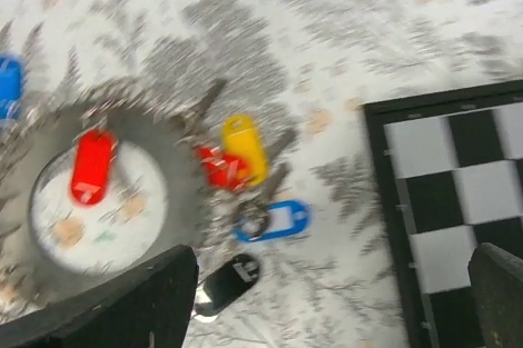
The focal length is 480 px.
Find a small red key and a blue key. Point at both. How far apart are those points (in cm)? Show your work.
Small red key: pixel (96, 142), depth ≈ 30.4 cm
Blue key: pixel (5, 68), depth ≈ 31.5 cm
Gap in the image plane ≈ 8.4 cm
Depth gap = 31.5 - 30.4 = 1.1 cm
Distance = √(gap in the image plane² + depth gap²) = √(8.4² + 1.1²) = 8.5 cm
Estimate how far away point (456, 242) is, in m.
0.29
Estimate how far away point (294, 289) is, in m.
0.30
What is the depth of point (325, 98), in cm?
32.6
